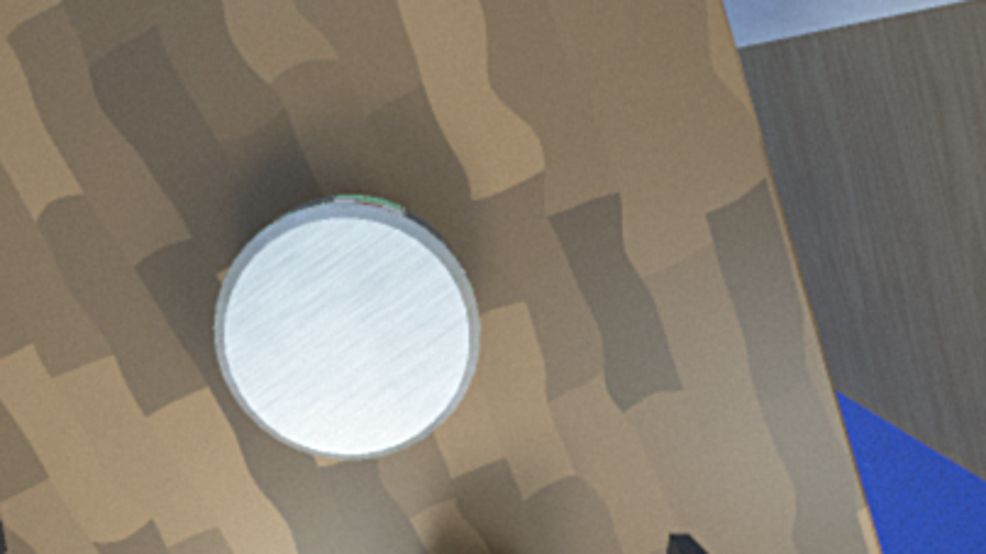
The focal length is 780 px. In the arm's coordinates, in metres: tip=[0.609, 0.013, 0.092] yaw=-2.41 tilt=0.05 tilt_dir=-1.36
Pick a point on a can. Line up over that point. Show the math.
Can: pixel (347, 328)
Spot straight below the gripper: (365, 320)
Gap right in the image ≈ -0.006 m
Gap up in the image ≈ -0.002 m
Image right, in the arm's axes = (cos(yaw), sin(yaw)) = (cos(-2.41), sin(-2.41)) = (-0.744, -0.668)
Image up, in the arm's axes = (-sin(yaw), cos(yaw)) = (0.668, -0.744)
Move = gap right × image right + gap up × image up = -0.006 × (-0.744, -0.668) + (-0.002) × (0.668, -0.744) = (0.003, 0.005) m
Goal = tip + move = (0.609, 0.013) + (0.003, 0.005) = (0.612, 0.018) m
Length of the move = √(0.003² + 0.005²) = 0.006 m
Lined up already (within 0.02 m)? 0.006 < 0.02, so yes
